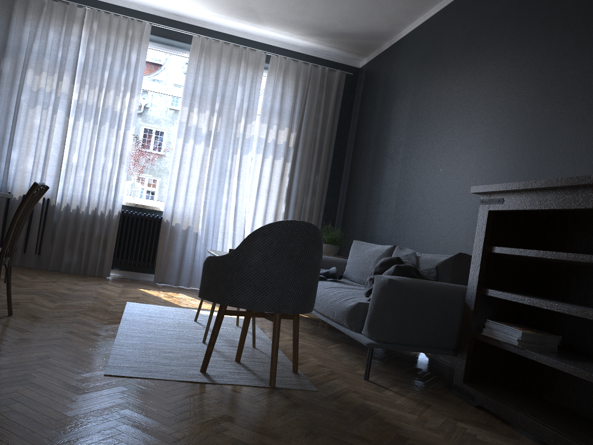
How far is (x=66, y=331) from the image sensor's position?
293 centimetres

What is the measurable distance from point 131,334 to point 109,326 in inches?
9.2

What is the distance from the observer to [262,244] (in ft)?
7.92

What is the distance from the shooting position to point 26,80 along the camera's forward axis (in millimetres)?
5272

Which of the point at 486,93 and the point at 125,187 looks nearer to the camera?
the point at 486,93

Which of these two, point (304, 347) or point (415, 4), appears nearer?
point (304, 347)

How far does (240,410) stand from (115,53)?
4571mm

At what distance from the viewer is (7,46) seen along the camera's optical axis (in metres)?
5.22

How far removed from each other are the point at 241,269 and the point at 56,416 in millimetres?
991

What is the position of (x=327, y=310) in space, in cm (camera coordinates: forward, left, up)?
(341, -21, -53)

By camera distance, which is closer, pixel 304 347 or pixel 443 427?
pixel 443 427

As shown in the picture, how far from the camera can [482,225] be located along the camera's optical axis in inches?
112

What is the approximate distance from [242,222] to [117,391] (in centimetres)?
384

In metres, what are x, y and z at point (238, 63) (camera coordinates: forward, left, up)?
(5.79, 0.66, 1.89)

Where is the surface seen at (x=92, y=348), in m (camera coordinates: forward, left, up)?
(2.65, 1.05, -0.61)

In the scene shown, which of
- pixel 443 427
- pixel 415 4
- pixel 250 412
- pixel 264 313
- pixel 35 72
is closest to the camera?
pixel 250 412

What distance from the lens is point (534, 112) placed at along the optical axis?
10.5ft

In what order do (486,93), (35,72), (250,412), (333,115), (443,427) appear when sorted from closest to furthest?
(250,412) < (443,427) < (486,93) < (35,72) < (333,115)

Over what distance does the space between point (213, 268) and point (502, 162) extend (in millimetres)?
2105

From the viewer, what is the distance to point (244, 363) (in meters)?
2.81

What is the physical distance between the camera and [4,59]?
5213 mm

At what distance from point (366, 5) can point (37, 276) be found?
4.02 meters

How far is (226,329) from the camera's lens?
3684mm
